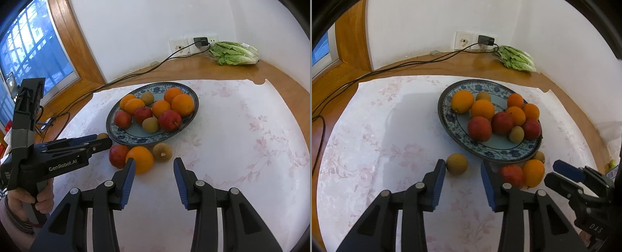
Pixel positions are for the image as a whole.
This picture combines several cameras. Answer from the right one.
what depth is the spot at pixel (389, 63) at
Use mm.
299mm.
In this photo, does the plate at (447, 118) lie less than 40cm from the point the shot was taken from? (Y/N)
Y.
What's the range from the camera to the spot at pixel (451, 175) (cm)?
12.7cm.
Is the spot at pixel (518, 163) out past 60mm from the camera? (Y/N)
Y.
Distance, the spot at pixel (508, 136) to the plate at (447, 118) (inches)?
3.5in.
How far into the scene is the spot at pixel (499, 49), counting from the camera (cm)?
38.3cm.
